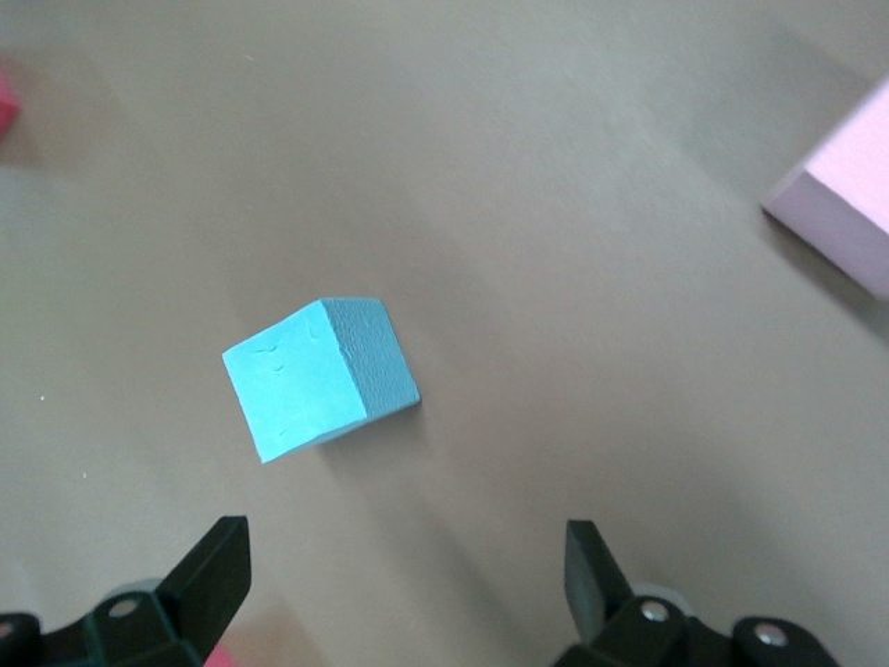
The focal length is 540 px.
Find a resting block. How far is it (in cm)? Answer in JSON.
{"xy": [325, 371], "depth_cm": 24.1}
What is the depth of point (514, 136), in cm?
26.4
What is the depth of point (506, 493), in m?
0.28
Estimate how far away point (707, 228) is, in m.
0.24
